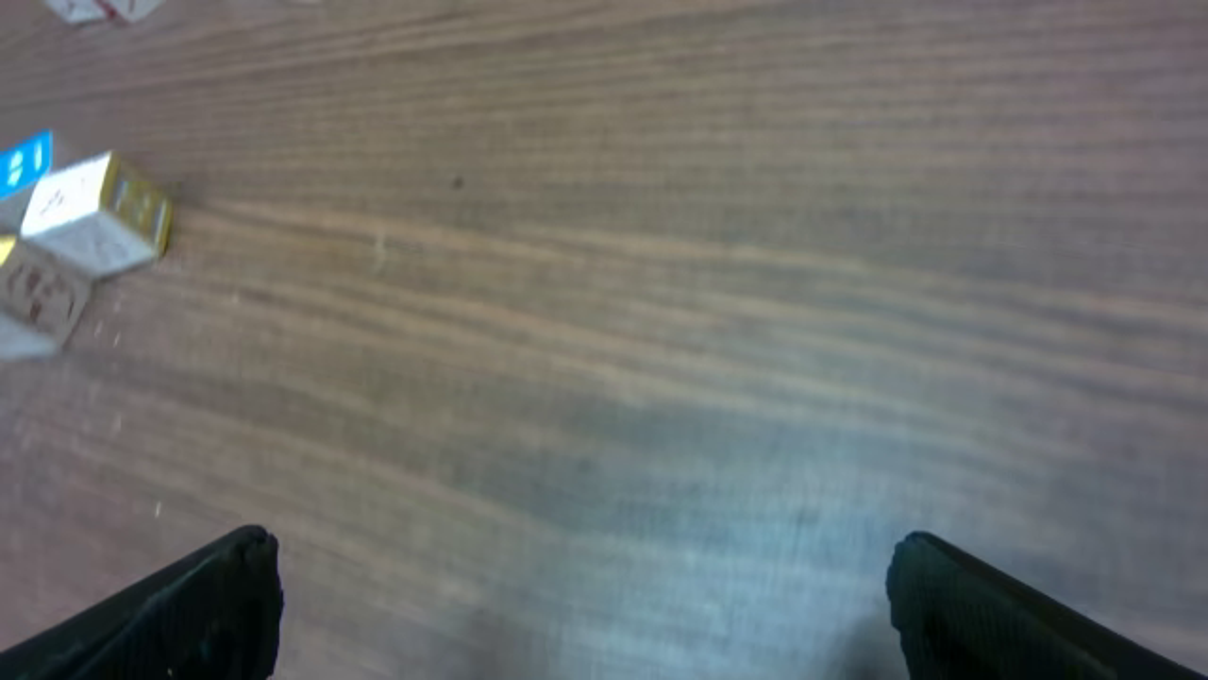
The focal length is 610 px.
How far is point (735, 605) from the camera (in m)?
0.136
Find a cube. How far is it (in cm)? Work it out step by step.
Position in the image: (99, 216)
Endpoints: (73, 266), (129, 168)
Span in pixels = sqrt((129 - 73)^2 + (266 - 168)^2) = 113 px
Actual span: about 4.3 cm
Distance from the camera = focal length * actual span / span in pixels = 610 * 4.3 / 113 = 23.2 cm
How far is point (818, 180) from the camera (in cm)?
18.7
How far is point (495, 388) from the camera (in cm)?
17.7
